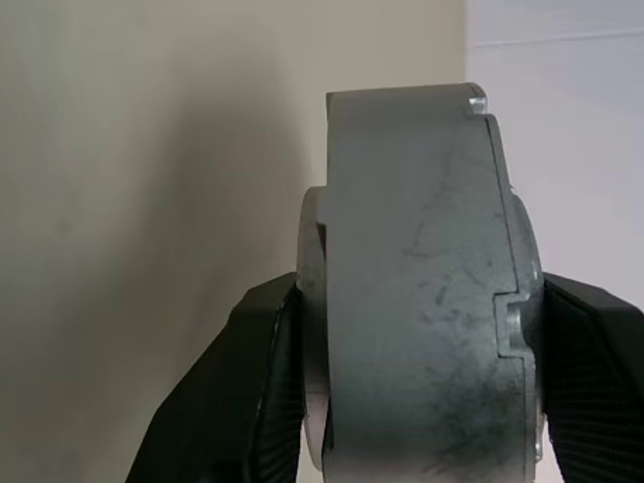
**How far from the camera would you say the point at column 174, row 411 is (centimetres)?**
6.7

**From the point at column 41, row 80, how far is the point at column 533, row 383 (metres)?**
0.088

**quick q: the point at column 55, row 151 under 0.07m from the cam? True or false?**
False

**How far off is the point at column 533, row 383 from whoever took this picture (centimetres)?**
7.3

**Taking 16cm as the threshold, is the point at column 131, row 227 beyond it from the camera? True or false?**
False

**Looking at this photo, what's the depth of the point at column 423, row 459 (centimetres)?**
7.6

